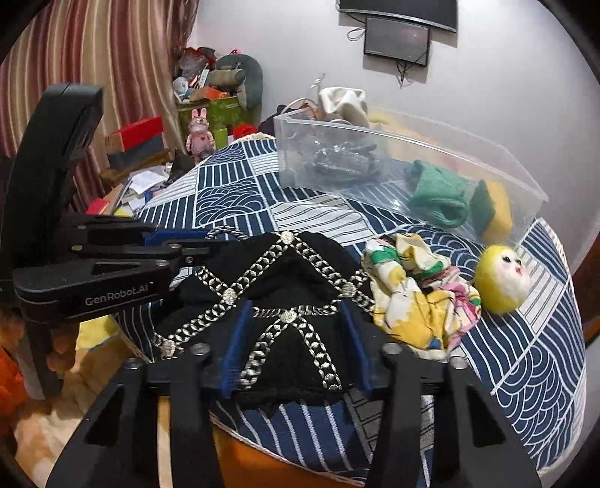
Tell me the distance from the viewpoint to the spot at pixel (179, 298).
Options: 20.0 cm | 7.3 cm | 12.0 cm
12.0 cm
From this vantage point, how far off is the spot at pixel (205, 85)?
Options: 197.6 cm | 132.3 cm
132.3 cm
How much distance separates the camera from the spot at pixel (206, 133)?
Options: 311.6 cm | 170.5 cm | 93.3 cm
93.3 cm
